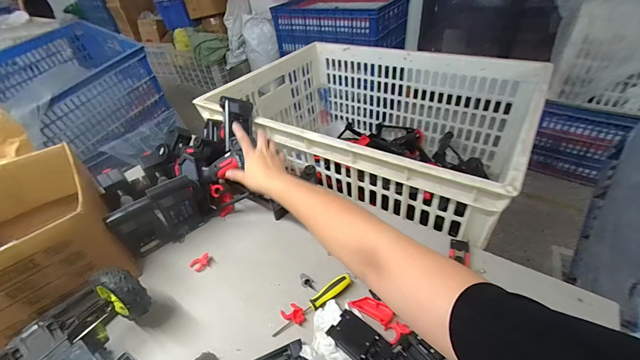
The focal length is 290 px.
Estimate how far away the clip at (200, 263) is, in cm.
57.1
